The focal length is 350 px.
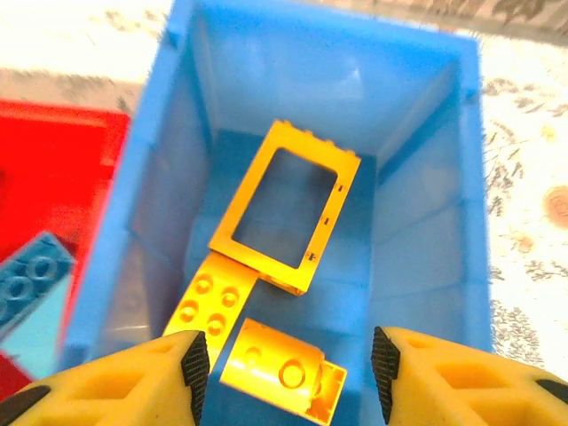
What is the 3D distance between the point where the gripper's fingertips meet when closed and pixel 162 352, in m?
0.034

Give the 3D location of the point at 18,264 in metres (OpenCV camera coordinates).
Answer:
(-0.156, 0.030, 0.200)

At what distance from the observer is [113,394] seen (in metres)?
0.071

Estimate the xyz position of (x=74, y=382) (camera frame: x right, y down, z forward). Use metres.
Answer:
(-0.040, 0.032, 0.064)

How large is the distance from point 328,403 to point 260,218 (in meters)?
0.122

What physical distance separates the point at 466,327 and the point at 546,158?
23.8cm

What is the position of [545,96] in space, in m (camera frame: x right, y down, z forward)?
(0.236, -0.106, 0.312)

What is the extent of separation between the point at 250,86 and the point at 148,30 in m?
0.139

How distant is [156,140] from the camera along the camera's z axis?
14.0 centimetres

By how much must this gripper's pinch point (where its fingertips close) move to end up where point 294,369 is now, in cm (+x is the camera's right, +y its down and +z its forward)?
(0.3, 4.1, 7.6)

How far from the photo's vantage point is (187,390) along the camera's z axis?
76 millimetres

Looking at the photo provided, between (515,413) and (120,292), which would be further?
(120,292)

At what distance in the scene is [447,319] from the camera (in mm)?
147

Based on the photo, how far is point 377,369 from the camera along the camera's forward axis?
9.1 cm

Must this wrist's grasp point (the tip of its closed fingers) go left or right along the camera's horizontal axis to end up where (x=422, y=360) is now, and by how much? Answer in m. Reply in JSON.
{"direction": "right", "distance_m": 0.026}

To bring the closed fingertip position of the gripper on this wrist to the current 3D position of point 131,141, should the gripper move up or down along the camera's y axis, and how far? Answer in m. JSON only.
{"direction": "up", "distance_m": 0.064}

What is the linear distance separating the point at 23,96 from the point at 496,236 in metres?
0.375

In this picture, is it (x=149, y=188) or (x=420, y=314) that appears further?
(x=420, y=314)

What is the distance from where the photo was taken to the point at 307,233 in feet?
0.796

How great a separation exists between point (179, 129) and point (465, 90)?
0.456 ft

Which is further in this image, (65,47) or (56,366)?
(65,47)

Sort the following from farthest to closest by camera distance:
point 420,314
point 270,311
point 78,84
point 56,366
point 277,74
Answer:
point 78,84 → point 270,311 → point 277,74 → point 420,314 → point 56,366

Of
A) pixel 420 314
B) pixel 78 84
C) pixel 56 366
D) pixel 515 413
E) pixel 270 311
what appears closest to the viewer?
pixel 515 413

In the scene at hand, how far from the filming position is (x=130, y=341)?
146 millimetres

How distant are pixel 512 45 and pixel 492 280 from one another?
0.230m

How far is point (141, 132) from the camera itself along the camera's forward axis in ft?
0.454

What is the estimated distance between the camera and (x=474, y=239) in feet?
0.464
